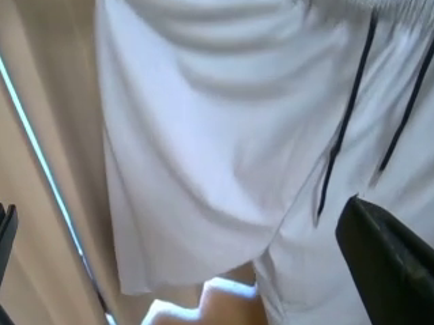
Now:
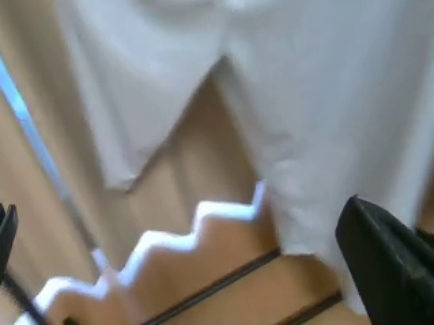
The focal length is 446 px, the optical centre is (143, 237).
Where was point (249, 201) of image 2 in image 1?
[252, 284]
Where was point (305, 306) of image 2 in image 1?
out of view
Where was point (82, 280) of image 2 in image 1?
out of view
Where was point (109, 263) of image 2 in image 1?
out of view
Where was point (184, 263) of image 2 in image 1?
out of view
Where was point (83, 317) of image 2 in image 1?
out of view
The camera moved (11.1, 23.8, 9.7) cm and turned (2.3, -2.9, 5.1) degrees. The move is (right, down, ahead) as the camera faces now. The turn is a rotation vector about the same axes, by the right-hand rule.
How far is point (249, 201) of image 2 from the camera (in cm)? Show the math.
Same point in image 1: (252, 284)
Lens distortion: small
Without the rotation = (252, 284) rotated by (-2.3, 2.9, -5.1) degrees = (281, 292)
Shift in y = 292 − 201 = 91 px
Pixels from centre = 292 − 237 = 55 px
Depth = (focal length × move down − pixels from centre × move ahead) / shift = (446 × 23.8 − 55 × 9.7) / 91 = (10614.8 − 533.5) / 91 = 10081.3 / 91 = 110.8 cm
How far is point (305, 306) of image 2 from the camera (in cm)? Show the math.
Same point in image 1: out of view, so can't triangulate
Estimated depth ≈ 93.3 cm
